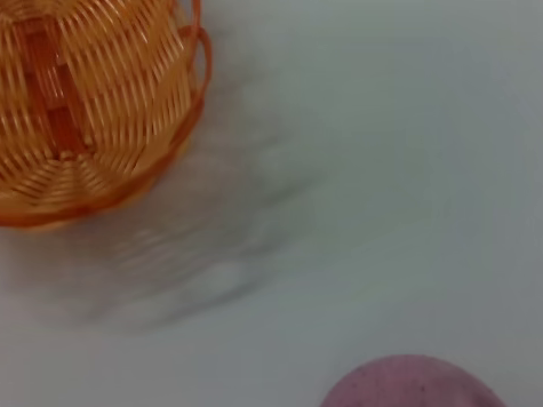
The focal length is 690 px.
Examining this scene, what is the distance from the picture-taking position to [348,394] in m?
0.19

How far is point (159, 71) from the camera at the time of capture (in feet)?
0.90

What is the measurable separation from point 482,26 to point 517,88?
0.04 meters

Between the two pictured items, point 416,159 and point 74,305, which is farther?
point 416,159

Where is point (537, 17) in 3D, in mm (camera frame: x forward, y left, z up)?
(312, -120, 84)

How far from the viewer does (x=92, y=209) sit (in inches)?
8.67

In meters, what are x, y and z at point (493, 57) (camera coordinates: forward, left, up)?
(0.300, -0.096, 0.063)

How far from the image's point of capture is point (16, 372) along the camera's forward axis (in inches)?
8.96

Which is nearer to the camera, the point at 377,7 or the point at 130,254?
the point at 130,254

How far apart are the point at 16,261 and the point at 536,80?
219 millimetres

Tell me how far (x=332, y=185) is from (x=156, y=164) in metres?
0.07

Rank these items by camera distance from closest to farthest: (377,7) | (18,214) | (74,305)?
1. (18,214)
2. (74,305)
3. (377,7)

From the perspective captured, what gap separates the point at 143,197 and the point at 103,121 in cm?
3.5

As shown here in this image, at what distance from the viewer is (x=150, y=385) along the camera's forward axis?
225 millimetres

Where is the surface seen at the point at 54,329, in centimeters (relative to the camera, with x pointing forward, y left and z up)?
(23.5, 7.2, -4.2)

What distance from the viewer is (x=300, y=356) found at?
0.23 meters

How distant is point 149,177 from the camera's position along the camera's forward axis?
9.10 inches

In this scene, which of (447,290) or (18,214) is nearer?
(18,214)

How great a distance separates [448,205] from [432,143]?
29 mm

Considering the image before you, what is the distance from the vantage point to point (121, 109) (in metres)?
0.27

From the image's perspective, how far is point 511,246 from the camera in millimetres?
251

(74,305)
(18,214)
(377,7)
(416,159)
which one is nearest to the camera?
(18,214)

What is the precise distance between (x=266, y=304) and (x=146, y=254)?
47mm
